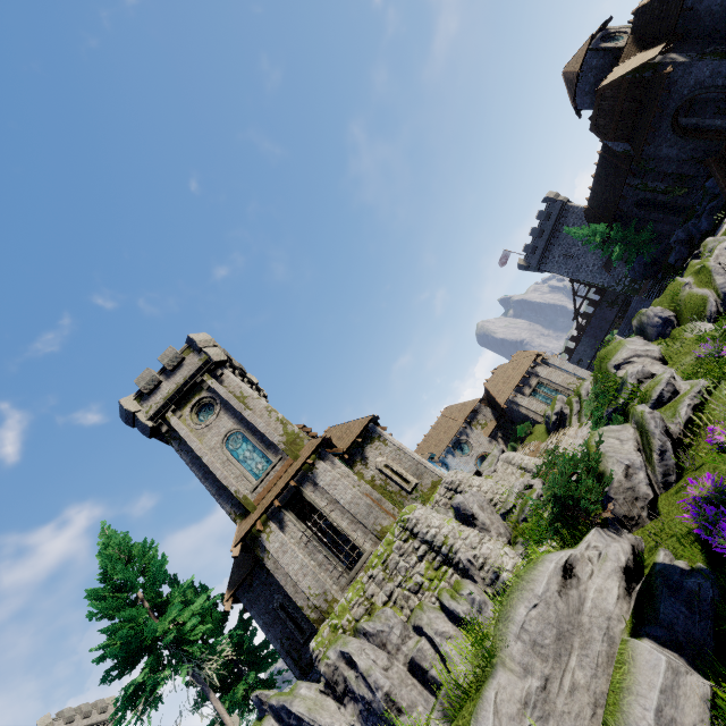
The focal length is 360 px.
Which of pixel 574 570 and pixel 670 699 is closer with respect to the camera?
pixel 670 699

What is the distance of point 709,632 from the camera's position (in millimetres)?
5043

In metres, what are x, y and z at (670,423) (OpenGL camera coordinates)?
(7.89, -1.56, -9.30)

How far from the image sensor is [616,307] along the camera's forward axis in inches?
2119

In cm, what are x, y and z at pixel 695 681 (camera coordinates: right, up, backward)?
(403, -385, -439)

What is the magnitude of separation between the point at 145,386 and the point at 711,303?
3283 cm

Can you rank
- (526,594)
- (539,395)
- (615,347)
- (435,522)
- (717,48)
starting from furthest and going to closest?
(539,395), (717,48), (615,347), (435,522), (526,594)

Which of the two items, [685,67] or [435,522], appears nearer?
[435,522]

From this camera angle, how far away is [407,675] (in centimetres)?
1216

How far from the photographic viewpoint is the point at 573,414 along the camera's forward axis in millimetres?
28625

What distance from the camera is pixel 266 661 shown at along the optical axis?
19.8m

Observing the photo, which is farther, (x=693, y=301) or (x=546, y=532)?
(x=693, y=301)

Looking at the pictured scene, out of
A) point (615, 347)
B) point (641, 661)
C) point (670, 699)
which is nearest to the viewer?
point (670, 699)

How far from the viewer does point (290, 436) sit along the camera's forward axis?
21.1m

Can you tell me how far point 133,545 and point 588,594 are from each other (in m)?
22.0

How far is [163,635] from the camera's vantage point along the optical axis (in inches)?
634

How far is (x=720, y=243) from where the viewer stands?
65.3 feet

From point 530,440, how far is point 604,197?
25597 mm

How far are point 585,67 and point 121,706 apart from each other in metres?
49.5

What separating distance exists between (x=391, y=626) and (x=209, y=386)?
713 inches

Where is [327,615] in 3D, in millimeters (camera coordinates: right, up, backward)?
(-1528, -10794, -15523)

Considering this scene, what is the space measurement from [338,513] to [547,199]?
2249 inches

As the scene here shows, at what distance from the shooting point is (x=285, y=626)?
18.6 meters
